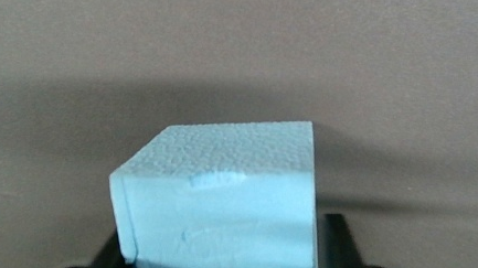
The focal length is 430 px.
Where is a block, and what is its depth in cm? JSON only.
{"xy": [212, 199], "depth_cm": 11.4}
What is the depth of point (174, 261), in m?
0.118
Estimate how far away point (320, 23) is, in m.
0.166
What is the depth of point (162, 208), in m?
0.115
